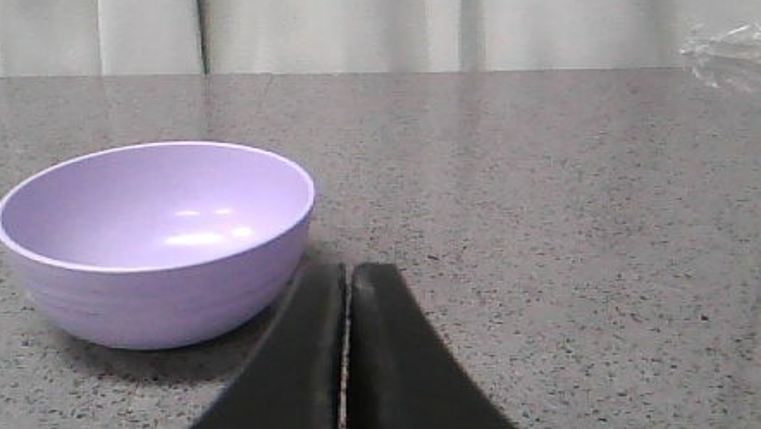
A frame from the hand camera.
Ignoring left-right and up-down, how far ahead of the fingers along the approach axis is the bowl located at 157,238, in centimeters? 26.6 centimeters.
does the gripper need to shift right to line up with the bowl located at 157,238 No.
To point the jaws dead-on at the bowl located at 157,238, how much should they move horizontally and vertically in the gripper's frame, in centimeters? 9.0 centimeters left; 13.2 centimeters down.
